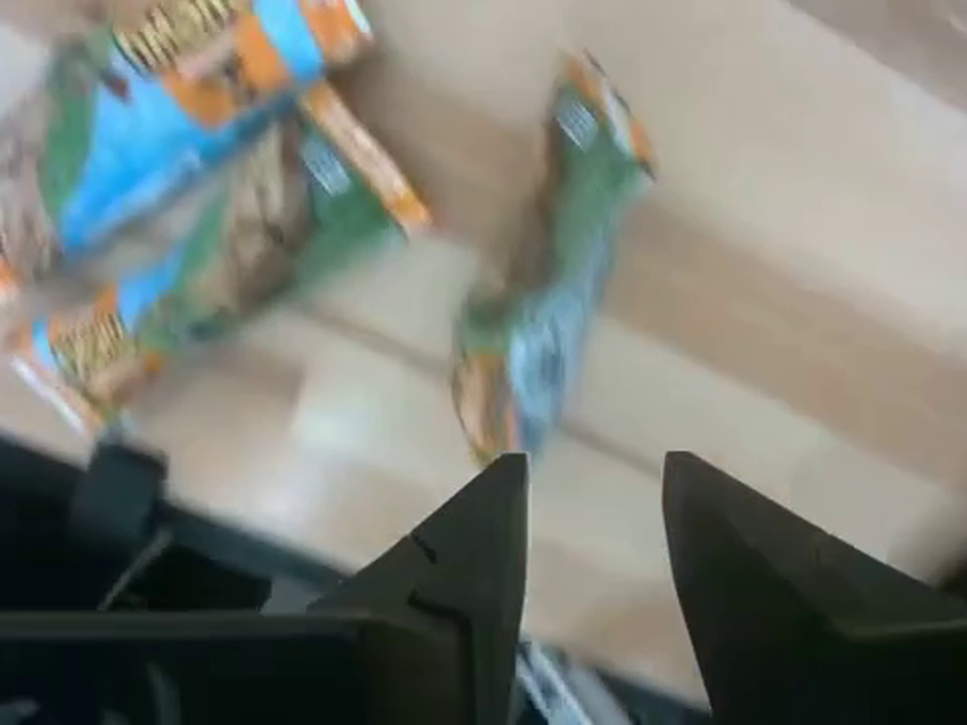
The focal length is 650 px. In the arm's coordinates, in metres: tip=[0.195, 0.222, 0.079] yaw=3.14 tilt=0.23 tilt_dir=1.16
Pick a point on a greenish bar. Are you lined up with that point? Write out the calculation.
Greenish bar: at (548, 254)
Where the gripper would land: (602, 273)
Error right in the image ≈ -0.014 m
Error up in the image ≈ 0.007 m
Image right, in the arm's axes = (cos(yaw), sin(yaw)) = (cos(3.14), sin(3.14)) = (-1.000, 0.002)
Image up, in the arm's axes = (-sin(yaw), cos(yaw)) = (-0.002, -1.000)
Move = error right · image right + error up · image up = -0.014 · (-1.000, 0.002) + 0.007 · (-0.002, -1.000) = (0.014, -0.007) m
Goal = tip + move = (0.195, 0.222) + (0.014, -0.007) = (0.209, 0.215) m
Length of the move = √(0.014² + (-0.007)²) = 0.016 m
Lined up (within 0.02 m)? 0.016 < 0.02, so yes
